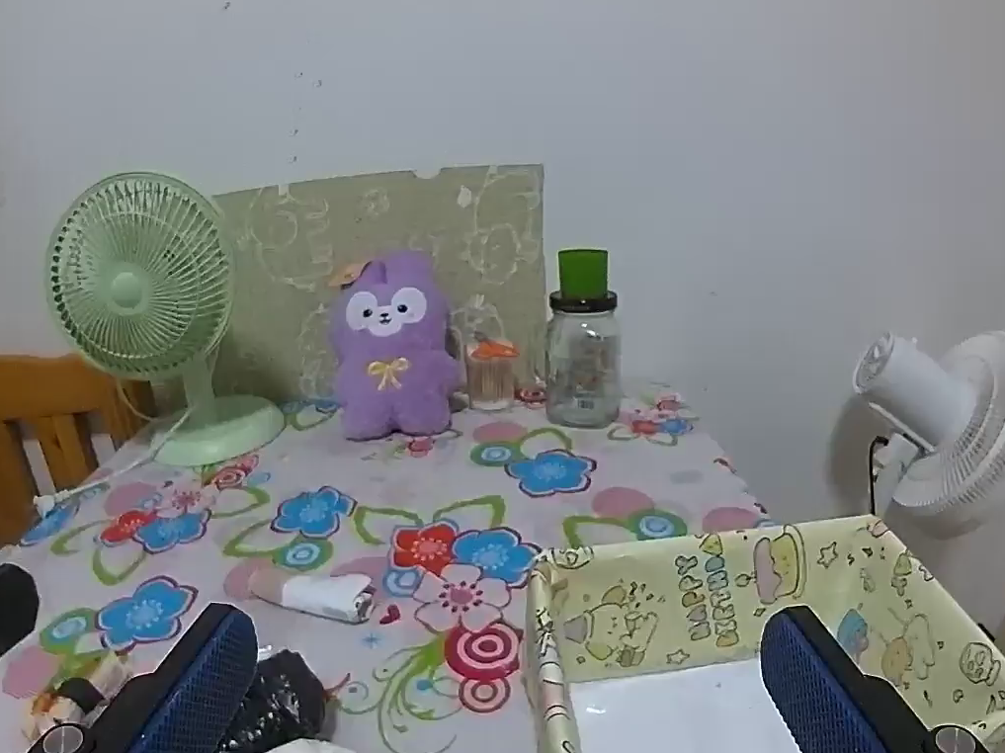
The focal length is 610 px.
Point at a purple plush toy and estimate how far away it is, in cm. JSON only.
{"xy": [399, 377], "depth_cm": 64.3}
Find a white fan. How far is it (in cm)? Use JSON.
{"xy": [969, 417], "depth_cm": 60.5}
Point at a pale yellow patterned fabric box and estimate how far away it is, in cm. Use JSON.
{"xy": [690, 600], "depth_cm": 29.6}
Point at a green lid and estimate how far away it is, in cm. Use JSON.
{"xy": [586, 279], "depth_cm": 61.0}
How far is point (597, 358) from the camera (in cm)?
63.6
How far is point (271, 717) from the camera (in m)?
0.276
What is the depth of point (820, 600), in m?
0.304
